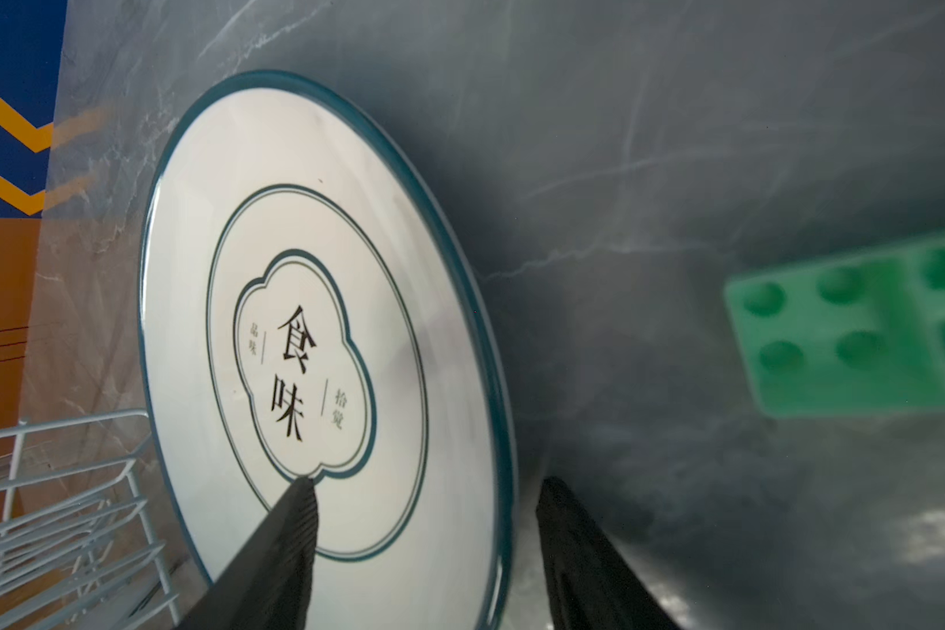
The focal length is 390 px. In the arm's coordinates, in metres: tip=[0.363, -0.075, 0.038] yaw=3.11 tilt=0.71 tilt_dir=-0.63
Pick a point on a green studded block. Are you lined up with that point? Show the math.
Green studded block: pixel (863, 330)
Spot straight below the gripper: (450, 476)
Error right in the image ≈ 0.073 m
Error up in the image ≈ 0.045 m
Image right, in the arm's axes = (cos(yaw), sin(yaw)) = (cos(3.11), sin(3.11)) = (-1.000, 0.032)
Image up, in the arm's axes = (-sin(yaw), cos(yaw)) = (-0.032, -1.000)
Move = error right · image right + error up · image up = 0.073 · (-1.000, 0.032) + 0.045 · (-0.032, -1.000) = (-0.074, -0.043) m
Target = tip + move = (0.363, -0.075) + (-0.074, -0.043) = (0.289, -0.118) m
Distance to move = √((-0.074)² + (-0.043)²) = 0.086 m
Lined up (within 0.02 m)? 0.086 ≥ 0.02, so no
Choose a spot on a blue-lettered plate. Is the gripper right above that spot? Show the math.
Blue-lettered plate: pixel (313, 324)
Spot straight below the gripper: (450, 476)
Error right in the image ≈ -0.061 m
Error up in the image ≈ 0.030 m
Image right, in the arm's axes = (cos(yaw), sin(yaw)) = (cos(3.11), sin(3.11)) = (-1.000, 0.032)
Image up, in the arm's axes = (-sin(yaw), cos(yaw)) = (-0.032, -1.000)
Move = error right · image right + error up · image up = -0.061 · (-1.000, 0.032) + 0.030 · (-0.032, -1.000) = (0.060, -0.032) m
Target = tip + move = (0.363, -0.075) + (0.060, -0.032) = (0.423, -0.107) m
Distance to move = √(0.060² + (-0.032)²) = 0.068 m
Lined up (within 0.02 m)? 0.068 ≥ 0.02, so no
